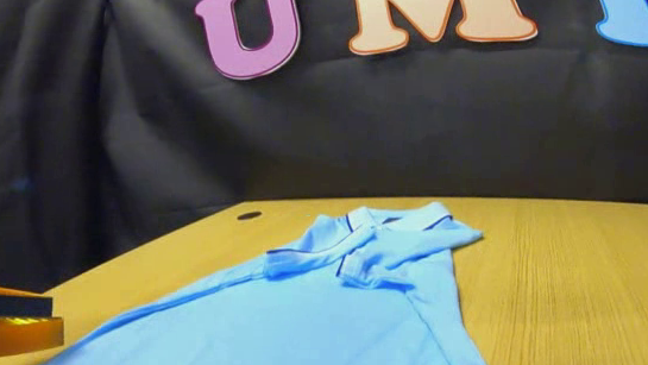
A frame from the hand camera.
Pixel (376, 234) — depth?
A. 27.0 cm
B. 14.8 cm
C. 49.4 cm
=> C
Work out how far pixel (599, 70) is from pixel (526, 167).
A. 27.8 cm
B. 14.5 cm
=> A
Assess if pixel (526, 167) is at a larger distance from the camera than pixel (104, 87).
A. Yes
B. No
=> B
In this picture, how far from the camera is pixel (604, 96)?
A. 31.3 cm
B. 55.5 cm
C. 98.3 cm
D. 174.1 cm
=> B
